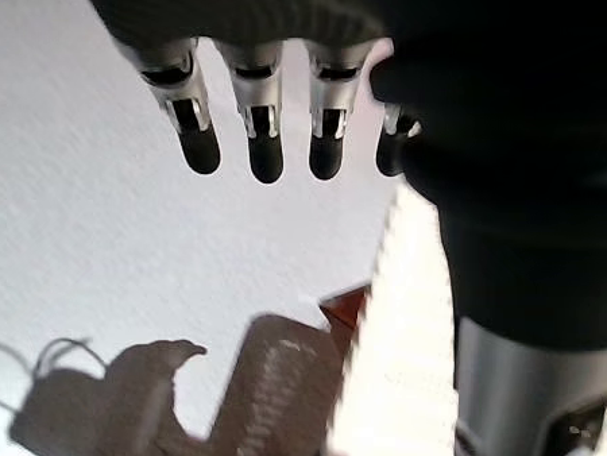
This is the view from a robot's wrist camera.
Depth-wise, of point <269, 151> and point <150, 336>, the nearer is point <269, 151>.
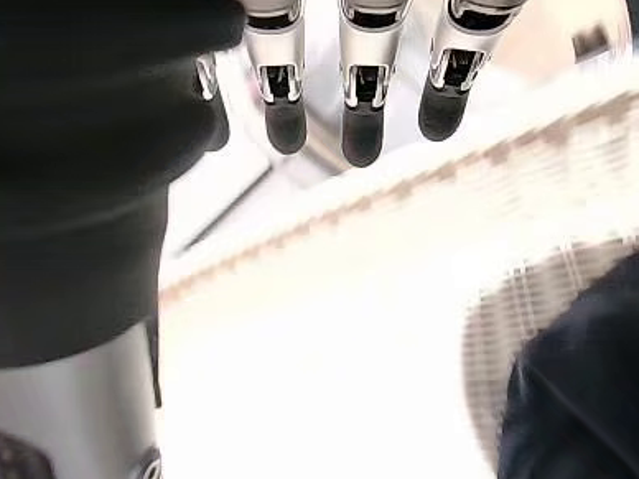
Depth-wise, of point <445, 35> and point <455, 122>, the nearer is point <445, 35>.
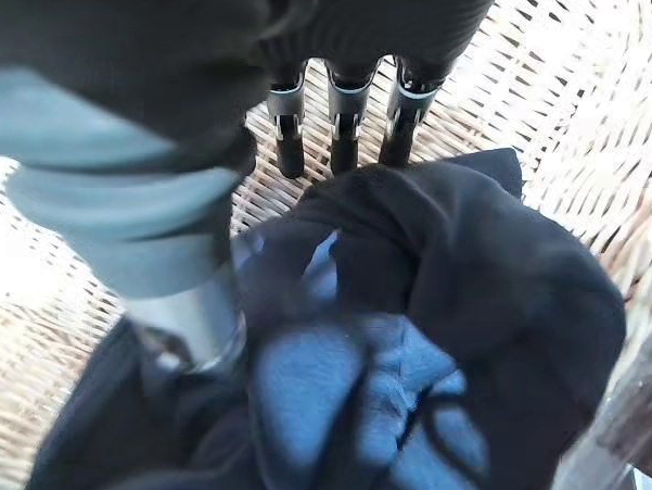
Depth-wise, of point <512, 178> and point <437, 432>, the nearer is point <437, 432>.
